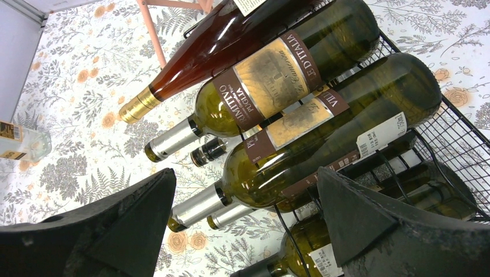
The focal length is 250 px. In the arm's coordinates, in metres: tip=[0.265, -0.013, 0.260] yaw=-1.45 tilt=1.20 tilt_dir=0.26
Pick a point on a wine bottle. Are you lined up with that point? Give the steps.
Wine bottle: pixel (319, 49)
Where the gripper would land if lowered vertically: (282, 189)
Gap right in the picture ≈ 0.047 m
Gap up in the picture ≈ 0.136 m
Picture right, in the arm's axes = (cos(yaw), sin(yaw)) = (cos(-1.45), sin(-1.45)) = (0.121, -0.993)
Picture up, in the arm's axes = (-sin(yaw), cos(yaw)) = (0.993, 0.121)
Move = gap right × picture right + gap up × picture up = 0.047 × (0.121, -0.993) + 0.136 × (0.993, 0.121) = (0.141, -0.030) m
Goal = tip + move = (0.265, -0.013) + (0.141, -0.030) = (0.406, -0.043) m
Length of the move = √(0.141² + (-0.030)²) = 0.144 m
Lined up (within 0.02 m)? 0.144 ≥ 0.02, so no
